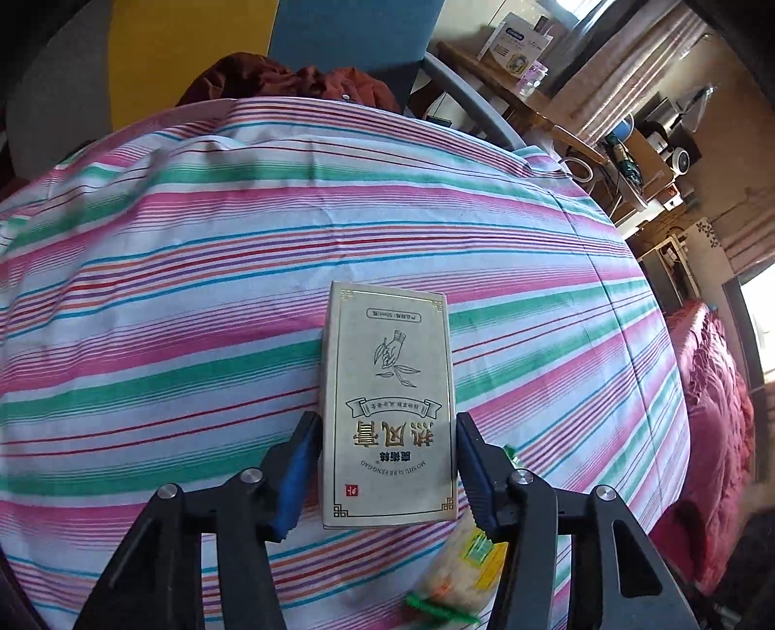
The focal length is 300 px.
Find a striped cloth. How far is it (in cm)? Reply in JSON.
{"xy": [170, 267], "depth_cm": 14.0}
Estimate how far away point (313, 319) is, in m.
0.163
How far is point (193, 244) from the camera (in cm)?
14.9
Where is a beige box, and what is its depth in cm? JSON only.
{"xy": [388, 466], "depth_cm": 10.1}
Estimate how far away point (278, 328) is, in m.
0.155
